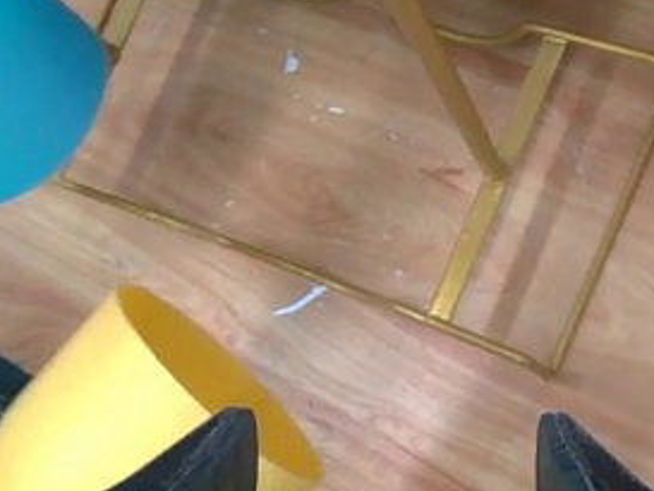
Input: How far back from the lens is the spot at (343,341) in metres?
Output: roughly 0.485m
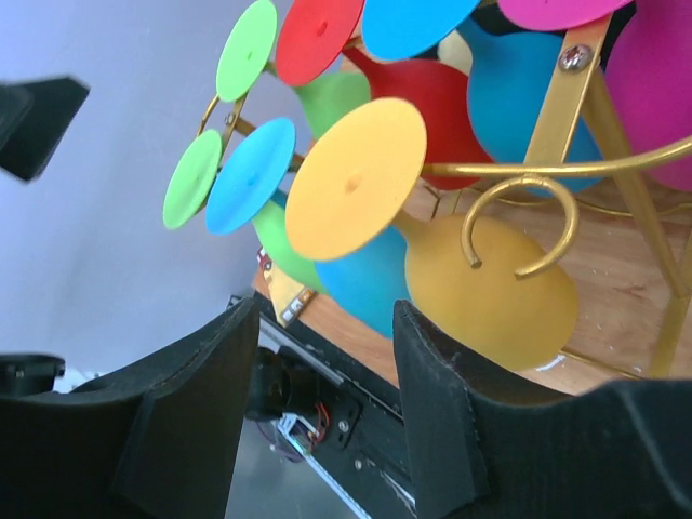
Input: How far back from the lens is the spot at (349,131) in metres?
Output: roughly 0.186m
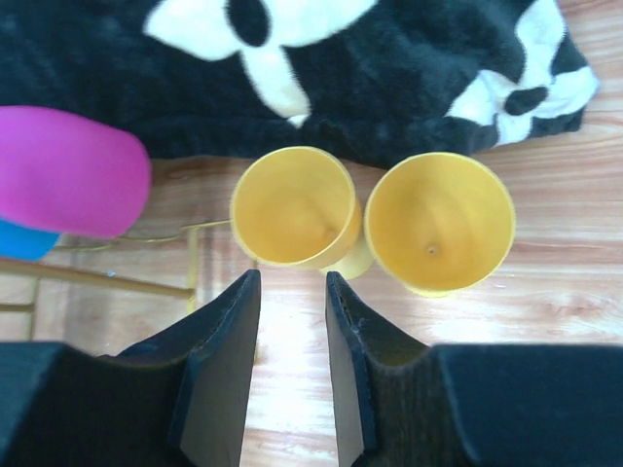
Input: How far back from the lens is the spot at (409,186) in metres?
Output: roughly 0.257m
